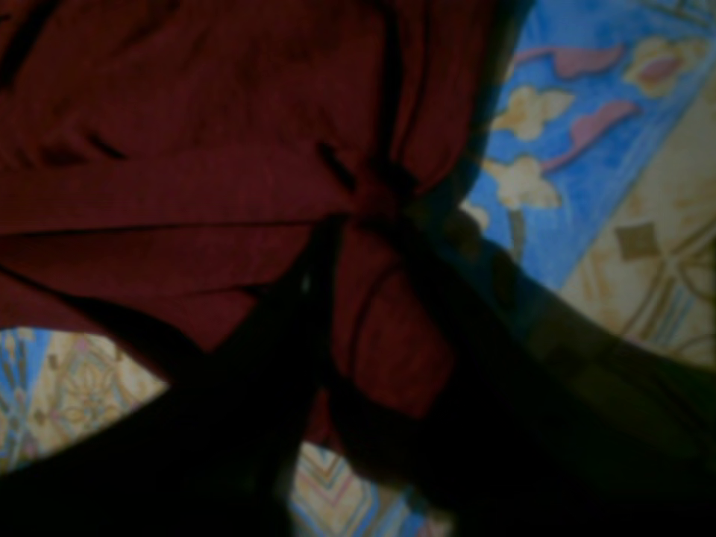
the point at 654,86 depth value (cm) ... 7.6
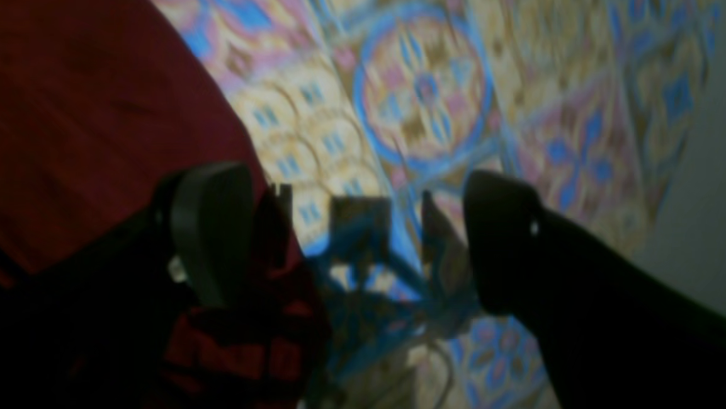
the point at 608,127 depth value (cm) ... 23.5
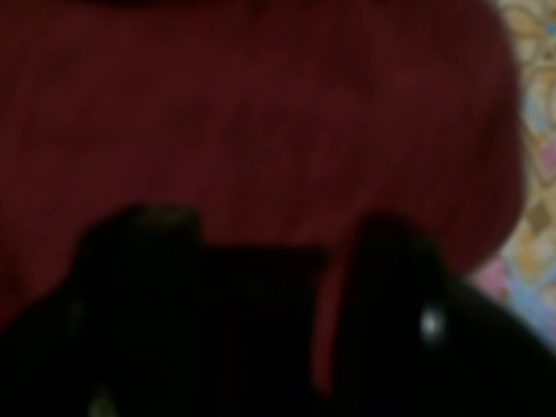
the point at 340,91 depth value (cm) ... 13.7
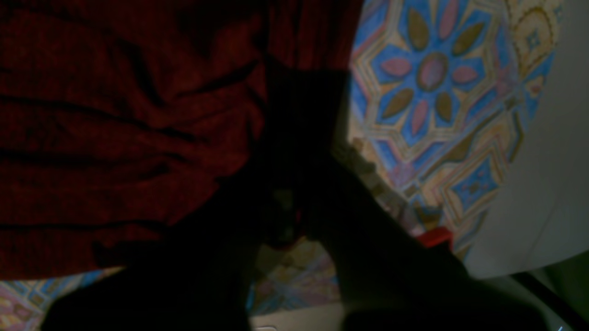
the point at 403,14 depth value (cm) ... 10.7
